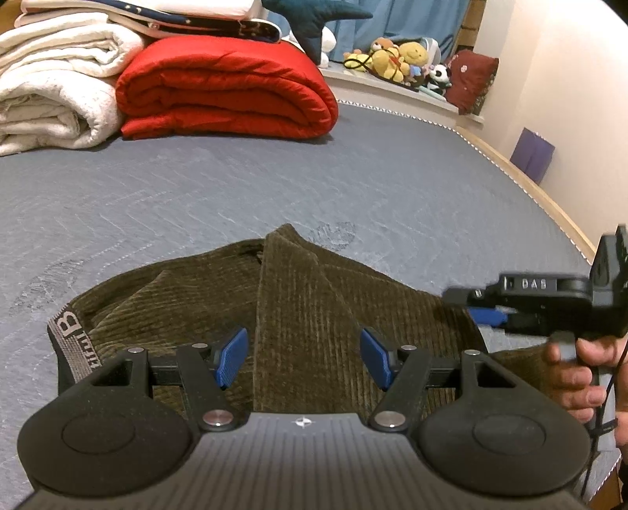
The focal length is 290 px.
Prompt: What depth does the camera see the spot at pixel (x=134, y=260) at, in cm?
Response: 36.1 cm

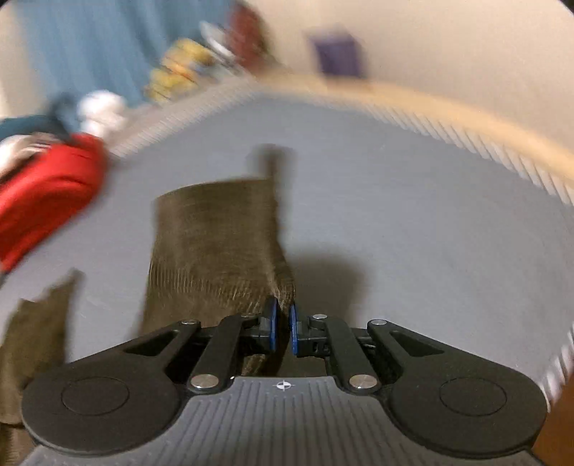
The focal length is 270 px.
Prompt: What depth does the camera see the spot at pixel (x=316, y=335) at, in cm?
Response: 9.1 cm

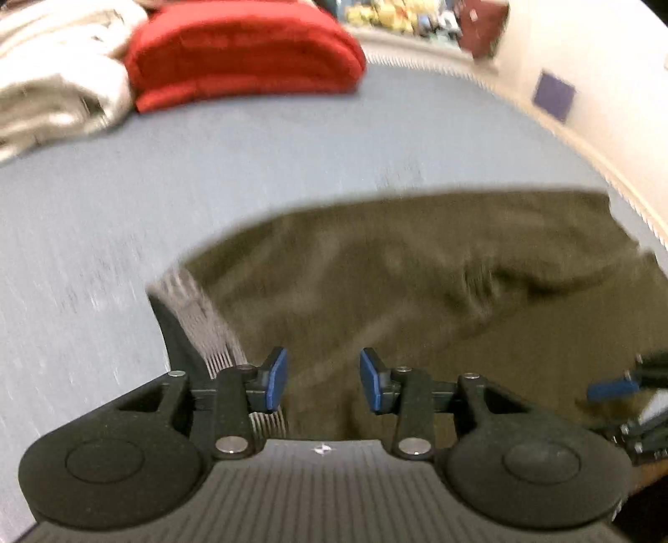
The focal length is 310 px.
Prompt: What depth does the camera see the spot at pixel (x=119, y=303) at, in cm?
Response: 28.4 cm

